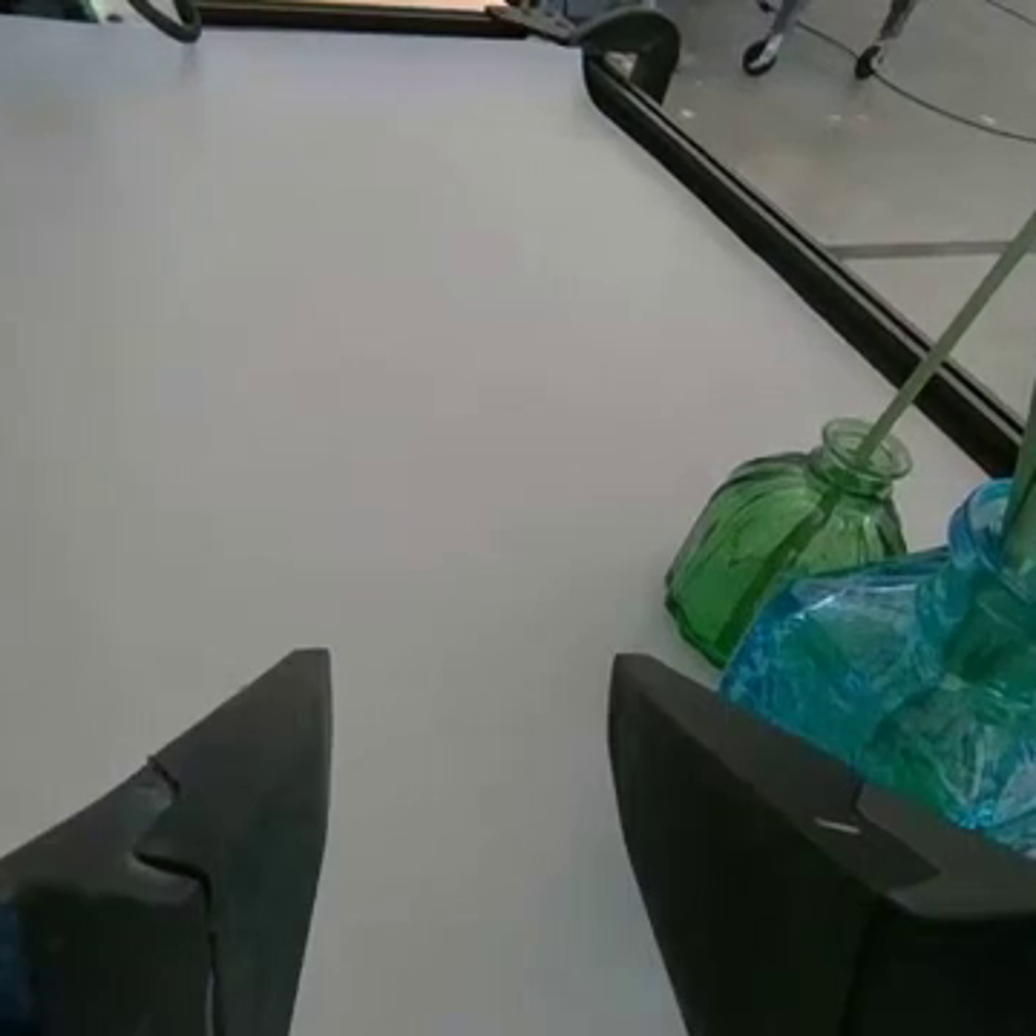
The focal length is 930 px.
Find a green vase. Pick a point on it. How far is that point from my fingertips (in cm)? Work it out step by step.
Where the fingertips would meet: pixel (479, 679), depth: about 10.9 cm
Green vase: pixel (798, 519), depth: about 28.2 cm
Ahead = object depth - fingertip depth = 28.2 - 10.9 = 17.3 cm
Right of the fingertips: about 11.4 cm
Down from the fingertips: about -1.9 cm
Straight-line distance = sqrt(ahead^2 + right^2 + down^2) = sqrt(17.3^2 + 11.4^2 + (-1.9)^2) = 20.8 cm
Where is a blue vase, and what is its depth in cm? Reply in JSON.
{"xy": [919, 660], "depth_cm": 19.1}
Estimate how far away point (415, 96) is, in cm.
58.6
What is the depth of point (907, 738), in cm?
18.8
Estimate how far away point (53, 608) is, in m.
0.279
